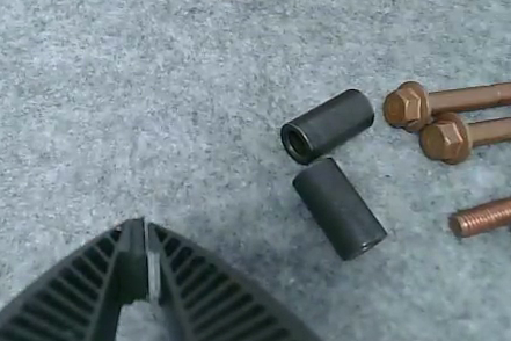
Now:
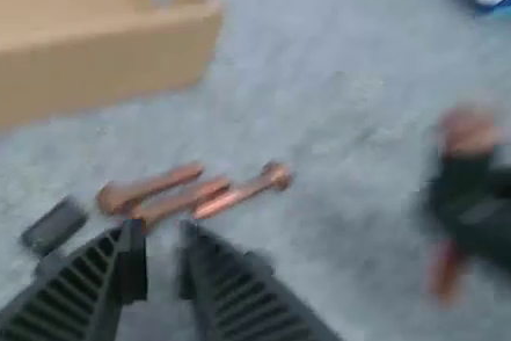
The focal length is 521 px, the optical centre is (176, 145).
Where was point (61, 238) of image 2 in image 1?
[338, 140]
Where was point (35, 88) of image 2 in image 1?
out of view
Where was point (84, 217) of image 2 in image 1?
[371, 121]
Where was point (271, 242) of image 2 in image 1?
out of view
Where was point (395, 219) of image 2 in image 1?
out of view
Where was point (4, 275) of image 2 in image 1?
[253, 172]
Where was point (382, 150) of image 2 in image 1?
out of view
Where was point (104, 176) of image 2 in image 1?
[397, 74]
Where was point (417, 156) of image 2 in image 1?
out of view
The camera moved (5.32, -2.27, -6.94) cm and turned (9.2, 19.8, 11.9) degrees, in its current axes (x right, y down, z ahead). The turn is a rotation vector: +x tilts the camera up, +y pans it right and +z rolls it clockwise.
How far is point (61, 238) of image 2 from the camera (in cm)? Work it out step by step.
In image 1: (338, 140)
Lens distortion: small
Corrected for the turn = (338, 140) rotated by (-9.2, -19.8, -11.9) degrees = (159, 209)
Disparity in x = 159 - 61 = 98 px
Pixels from centre = 159 - 176 = -17 px
Depth = (focal length × move right - pixels from centre × move ahead) / disparity = (521 × 5.32 - (-17) × (-6.94)) / 98 = (2771.72 - 117.98) / 98 = 2653.74 / 98 = 27.1 cm
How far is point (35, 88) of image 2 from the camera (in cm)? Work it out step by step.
In image 1: out of view, so can't triangulate
Estimated depth ≈ 31.9 cm
